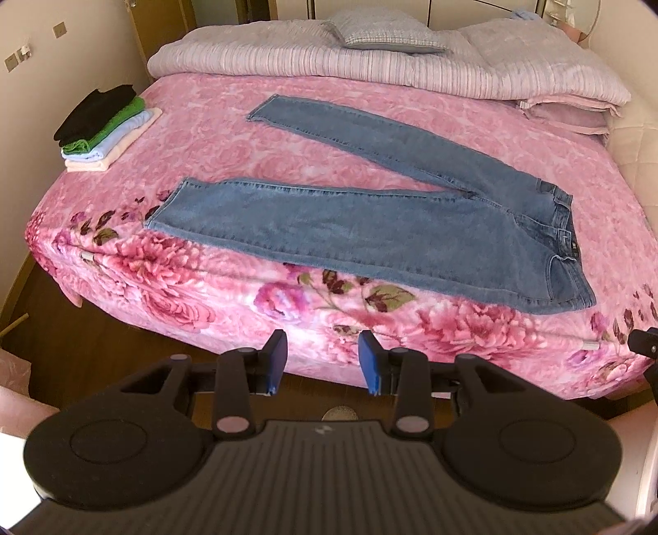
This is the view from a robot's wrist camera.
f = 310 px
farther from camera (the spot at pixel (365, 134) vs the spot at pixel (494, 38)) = The spot at pixel (494, 38).
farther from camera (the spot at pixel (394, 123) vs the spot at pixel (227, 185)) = The spot at pixel (394, 123).
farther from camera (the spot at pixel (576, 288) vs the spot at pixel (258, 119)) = The spot at pixel (258, 119).
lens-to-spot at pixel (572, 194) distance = 62 centimeters.
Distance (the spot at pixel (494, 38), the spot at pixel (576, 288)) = 112 centimeters.
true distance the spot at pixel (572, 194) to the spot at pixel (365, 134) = 60 centimeters.
